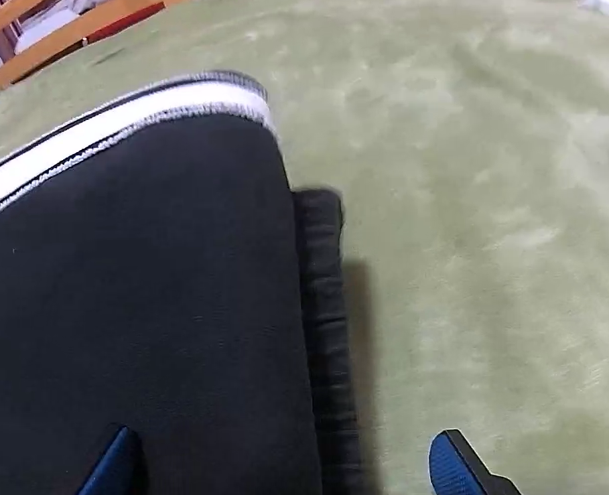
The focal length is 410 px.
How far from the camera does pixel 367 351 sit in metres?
0.154

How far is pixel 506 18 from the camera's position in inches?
16.02

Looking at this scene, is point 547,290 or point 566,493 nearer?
point 566,493

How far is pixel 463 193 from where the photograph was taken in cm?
20.4

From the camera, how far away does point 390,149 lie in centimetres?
24.5

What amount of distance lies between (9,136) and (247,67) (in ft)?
1.506

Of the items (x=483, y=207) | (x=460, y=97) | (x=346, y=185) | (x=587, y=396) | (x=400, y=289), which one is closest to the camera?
(x=587, y=396)

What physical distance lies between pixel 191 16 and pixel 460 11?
47.9cm

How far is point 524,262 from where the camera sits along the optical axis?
16.5cm

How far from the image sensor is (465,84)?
28.6 centimetres

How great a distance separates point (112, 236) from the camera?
0.131 metres

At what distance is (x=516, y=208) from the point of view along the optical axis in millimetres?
189

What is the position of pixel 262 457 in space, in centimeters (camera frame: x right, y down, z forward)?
(-1.0, 4.8, 8.7)

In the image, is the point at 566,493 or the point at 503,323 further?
the point at 503,323

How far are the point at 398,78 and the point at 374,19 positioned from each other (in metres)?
0.196

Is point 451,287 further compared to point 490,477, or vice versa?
point 451,287

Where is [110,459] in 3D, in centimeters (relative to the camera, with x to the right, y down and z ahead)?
(-4.8, 5.0, 8.4)

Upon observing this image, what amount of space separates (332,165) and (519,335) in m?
0.147

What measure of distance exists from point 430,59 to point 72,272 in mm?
326

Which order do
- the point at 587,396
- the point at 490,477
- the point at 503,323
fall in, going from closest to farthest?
the point at 490,477 → the point at 587,396 → the point at 503,323

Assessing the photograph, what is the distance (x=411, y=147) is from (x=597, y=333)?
15.1cm

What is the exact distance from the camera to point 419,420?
0.130 metres

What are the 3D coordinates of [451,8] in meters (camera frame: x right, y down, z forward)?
(0.188, -0.318, 0.448)
